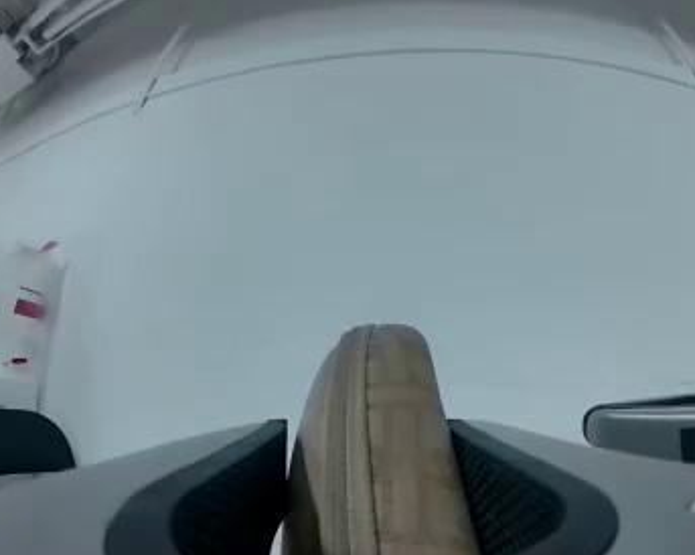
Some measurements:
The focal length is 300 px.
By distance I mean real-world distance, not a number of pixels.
The distance of the spot at column 270, row 327 from the spot at column 434, row 63 is about 97.6 centimetres.
The spot at column 126, row 71 is farther from the camera than the spot at column 434, row 63 by 44.7 centimetres.
The camera sees the spot at column 533, row 23 at a depth of 91.6 centimetres.
